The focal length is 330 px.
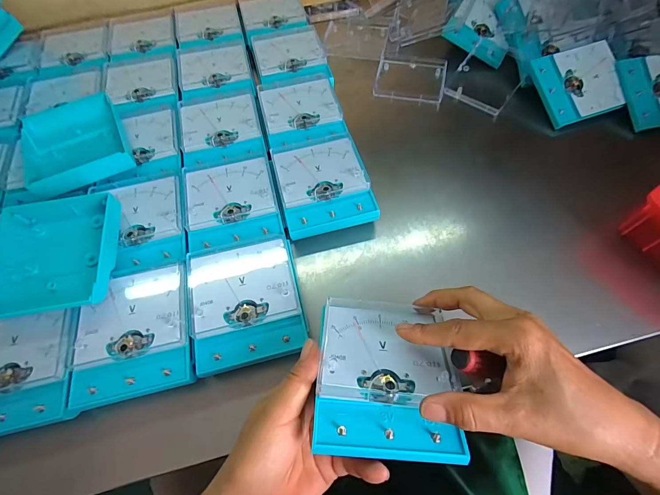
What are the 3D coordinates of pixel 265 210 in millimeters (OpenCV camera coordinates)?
(-69, -40, 358)

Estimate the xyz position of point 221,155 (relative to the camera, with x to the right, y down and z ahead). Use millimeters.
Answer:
(-129, -110, 398)

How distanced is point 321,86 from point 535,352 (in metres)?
0.392

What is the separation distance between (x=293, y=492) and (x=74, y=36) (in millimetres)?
673

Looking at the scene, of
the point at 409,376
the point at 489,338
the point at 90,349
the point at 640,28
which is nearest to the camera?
the point at 489,338

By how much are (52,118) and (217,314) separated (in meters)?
0.336

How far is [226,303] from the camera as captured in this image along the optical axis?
1.008 feet

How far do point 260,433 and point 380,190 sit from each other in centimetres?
28.5

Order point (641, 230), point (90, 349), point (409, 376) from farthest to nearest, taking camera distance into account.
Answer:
point (641, 230) > point (90, 349) > point (409, 376)

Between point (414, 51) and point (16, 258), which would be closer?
point (16, 258)

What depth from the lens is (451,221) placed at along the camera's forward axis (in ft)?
1.243

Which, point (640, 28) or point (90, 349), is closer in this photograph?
point (90, 349)

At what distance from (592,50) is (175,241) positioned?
574 mm

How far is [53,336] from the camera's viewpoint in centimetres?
29.7

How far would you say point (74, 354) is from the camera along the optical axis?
0.288 metres

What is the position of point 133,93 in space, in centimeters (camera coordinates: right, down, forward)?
(-26.2, -20.6, 44.5)

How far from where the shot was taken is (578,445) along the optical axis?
186 mm

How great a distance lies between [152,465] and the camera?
0.300 meters

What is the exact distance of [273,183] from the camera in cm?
36.9

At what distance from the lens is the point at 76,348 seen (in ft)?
0.952

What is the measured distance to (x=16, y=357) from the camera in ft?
0.955

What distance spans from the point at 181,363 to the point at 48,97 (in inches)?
17.08
